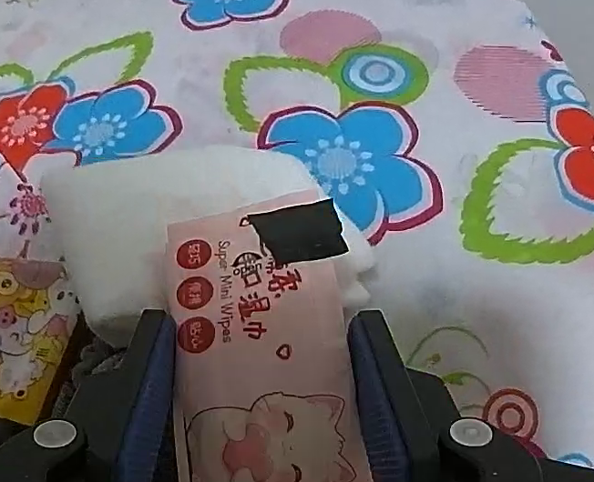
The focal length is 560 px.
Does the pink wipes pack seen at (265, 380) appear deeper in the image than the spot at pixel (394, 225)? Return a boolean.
false
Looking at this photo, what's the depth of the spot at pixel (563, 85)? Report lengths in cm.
From where the picture was taken, the spot at pixel (563, 85) is about 25.0 centimeters away.
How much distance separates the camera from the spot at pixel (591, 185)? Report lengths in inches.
The range from the camera to the spot at pixel (591, 185) is 8.2 inches.
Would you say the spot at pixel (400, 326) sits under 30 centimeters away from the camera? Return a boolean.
true
